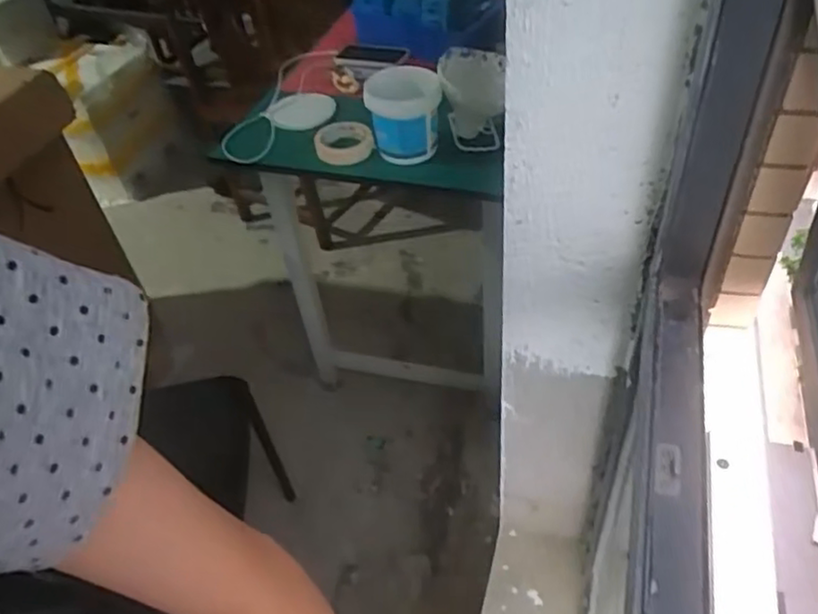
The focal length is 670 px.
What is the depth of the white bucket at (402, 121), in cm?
120.1
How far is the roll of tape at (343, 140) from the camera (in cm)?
124.0
